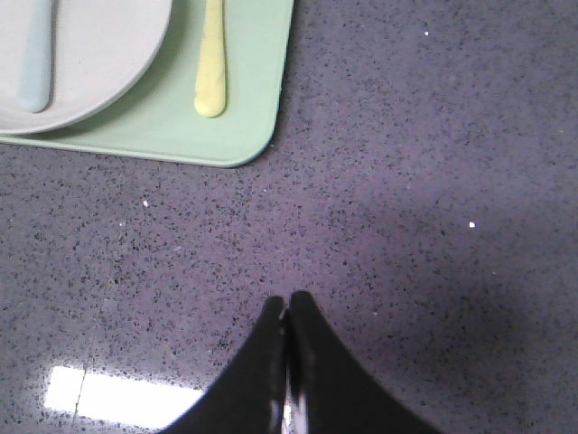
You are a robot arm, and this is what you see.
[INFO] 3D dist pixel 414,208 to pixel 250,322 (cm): 13.0
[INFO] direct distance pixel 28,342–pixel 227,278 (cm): 13.1
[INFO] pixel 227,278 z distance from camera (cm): 28.9
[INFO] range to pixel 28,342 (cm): 28.5
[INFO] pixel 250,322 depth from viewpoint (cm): 28.1
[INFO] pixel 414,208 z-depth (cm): 29.4
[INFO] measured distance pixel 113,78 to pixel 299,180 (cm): 15.4
